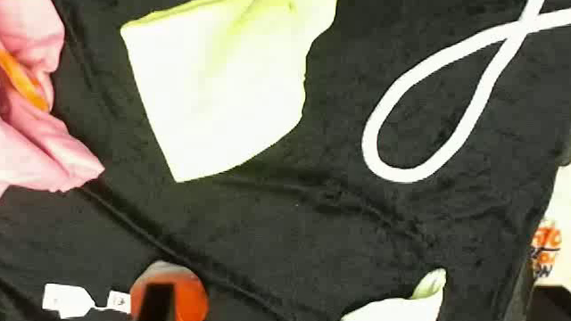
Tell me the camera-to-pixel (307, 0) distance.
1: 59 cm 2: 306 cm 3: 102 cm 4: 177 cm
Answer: 1
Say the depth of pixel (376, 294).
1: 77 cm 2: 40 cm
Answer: 1
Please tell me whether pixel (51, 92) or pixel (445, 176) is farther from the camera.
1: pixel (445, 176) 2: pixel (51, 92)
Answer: 1
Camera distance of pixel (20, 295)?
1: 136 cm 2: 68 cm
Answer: 2
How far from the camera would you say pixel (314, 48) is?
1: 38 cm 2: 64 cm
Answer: 2
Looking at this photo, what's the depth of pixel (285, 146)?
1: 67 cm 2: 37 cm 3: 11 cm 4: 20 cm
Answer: 1
